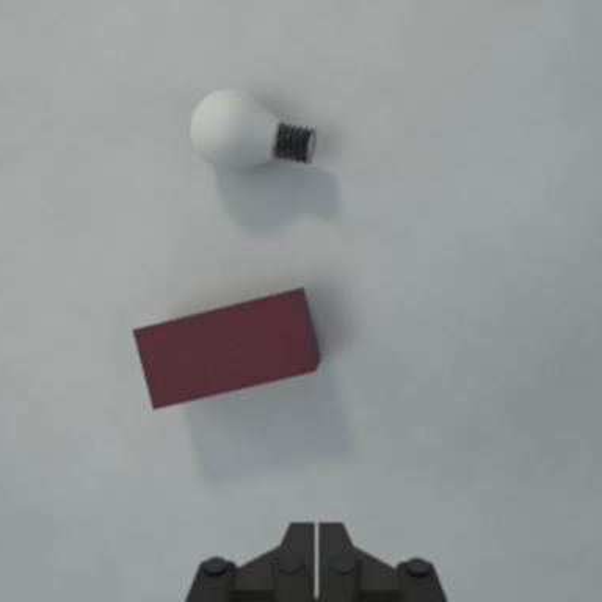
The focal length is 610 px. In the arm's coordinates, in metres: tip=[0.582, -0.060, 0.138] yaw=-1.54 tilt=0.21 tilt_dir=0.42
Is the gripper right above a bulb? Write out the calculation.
Bulb: pixel (245, 134)
Spot straight below the gripper: (337, 429)
Offset right in the picture ≈ -0.032 m
Offset up in the picture ≈ 0.112 m
Picture right, in the arm's axes = (cos(yaw), sin(yaw)) = (cos(-1.54), sin(-1.54)) = (0.031, -1.000)
Picture up, in the arm's axes = (-sin(yaw), cos(yaw)) = (1.000, 0.031)
Move = offset right * picture right + offset up * picture up = -0.032 * (0.031, -1.000) + 0.112 * (1.000, 0.031) = (0.111, 0.035) m
Goal = tip + move = (0.582, -0.060) + (0.111, 0.035) = (0.693, -0.025) m
Length of the move = sqrt(0.111^2 + 0.035^2) = 0.116 m
Lined up (within 0.02 m)? 0.116 >= 0.02, so no
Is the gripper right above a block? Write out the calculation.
Block: pixel (228, 348)
Spot straight below the gripper: (337, 429)
Offset right in the picture ≈ -0.038 m
Offset up in the picture ≈ 0.036 m
Picture right, in the arm's axes = (cos(yaw), sin(yaw)) = (cos(-1.54), sin(-1.54)) = (0.031, -1.000)
Picture up, in the arm's axes = (-sin(yaw), cos(yaw)) = (1.000, 0.031)
Move = offset right * picture right + offset up * picture up = -0.038 * (0.031, -1.000) + 0.036 * (1.000, 0.031) = (0.035, 0.039) m
Goal = tip + move = (0.582, -0.060) + (0.035, 0.039) = (0.617, -0.021) m
Length of the move = sqrt(0.035^2 + 0.039^2) = 0.052 m
Lined up (within 0.02 m)? 0.052 >= 0.02, so no
